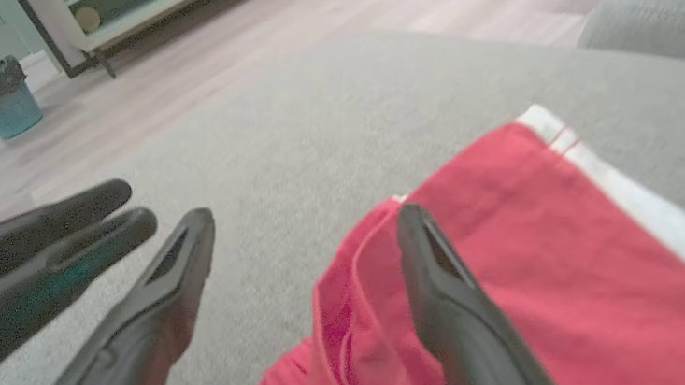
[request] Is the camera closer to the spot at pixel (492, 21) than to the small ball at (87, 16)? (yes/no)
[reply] Yes
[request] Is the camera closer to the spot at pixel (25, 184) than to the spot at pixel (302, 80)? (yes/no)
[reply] No
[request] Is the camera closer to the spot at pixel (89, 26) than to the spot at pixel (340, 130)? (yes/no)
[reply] No
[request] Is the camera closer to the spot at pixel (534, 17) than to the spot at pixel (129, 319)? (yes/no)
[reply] No
